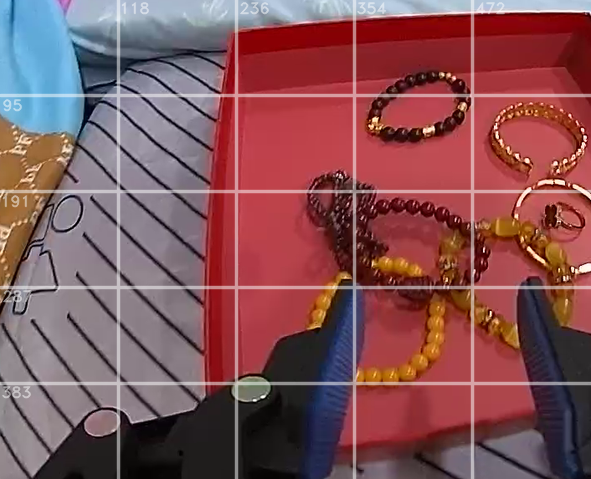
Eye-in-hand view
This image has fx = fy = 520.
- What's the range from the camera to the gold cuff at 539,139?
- 27.8 centimetres
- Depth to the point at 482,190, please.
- 26.5 centimetres
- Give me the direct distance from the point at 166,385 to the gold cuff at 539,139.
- 24.7 centimetres
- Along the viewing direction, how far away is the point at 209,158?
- 30.2 centimetres
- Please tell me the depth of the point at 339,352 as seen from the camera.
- 10.1 centimetres
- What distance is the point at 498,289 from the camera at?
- 23.0 centimetres
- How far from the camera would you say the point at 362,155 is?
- 28.9 centimetres
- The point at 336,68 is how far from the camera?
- 31.4 centimetres
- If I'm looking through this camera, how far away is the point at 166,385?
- 22.7 centimetres
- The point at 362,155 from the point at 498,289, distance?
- 11.0 centimetres
